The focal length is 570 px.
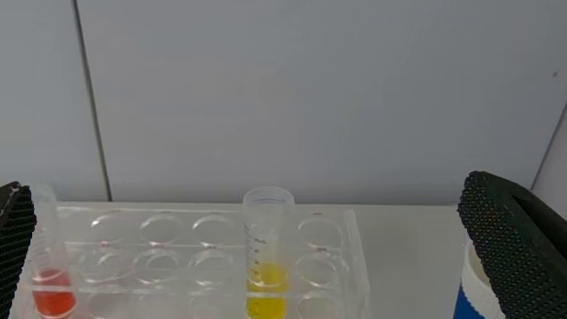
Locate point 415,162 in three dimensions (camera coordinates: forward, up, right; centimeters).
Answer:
(53.3, -0.4, 11.6)

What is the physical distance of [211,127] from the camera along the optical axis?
497 mm

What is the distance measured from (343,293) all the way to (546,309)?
324 mm

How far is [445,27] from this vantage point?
1.525ft

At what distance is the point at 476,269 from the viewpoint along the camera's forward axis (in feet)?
1.128

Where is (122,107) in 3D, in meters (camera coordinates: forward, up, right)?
(0.479, 0.045, -0.139)

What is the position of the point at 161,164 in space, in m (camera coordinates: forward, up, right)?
(0.516, -0.005, -0.114)

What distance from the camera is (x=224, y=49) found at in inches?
18.03

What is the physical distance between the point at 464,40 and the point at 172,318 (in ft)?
1.013

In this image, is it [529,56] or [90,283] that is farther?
[529,56]

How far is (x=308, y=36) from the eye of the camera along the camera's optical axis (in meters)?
0.459

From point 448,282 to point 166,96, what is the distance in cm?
27.3

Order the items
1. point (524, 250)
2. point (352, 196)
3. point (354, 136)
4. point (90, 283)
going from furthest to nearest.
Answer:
1. point (352, 196)
2. point (354, 136)
3. point (90, 283)
4. point (524, 250)

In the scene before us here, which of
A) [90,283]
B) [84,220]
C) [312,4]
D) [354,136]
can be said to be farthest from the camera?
[354,136]

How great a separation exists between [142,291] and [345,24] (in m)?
0.256

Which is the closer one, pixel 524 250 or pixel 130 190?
pixel 524 250

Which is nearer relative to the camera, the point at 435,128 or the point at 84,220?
the point at 84,220

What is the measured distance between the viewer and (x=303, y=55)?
0.467 m

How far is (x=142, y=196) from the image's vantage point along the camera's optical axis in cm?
53.3

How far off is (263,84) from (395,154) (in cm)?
13.7

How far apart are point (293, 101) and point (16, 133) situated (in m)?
0.247

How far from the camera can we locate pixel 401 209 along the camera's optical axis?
1.739 feet

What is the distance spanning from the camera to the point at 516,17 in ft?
1.527
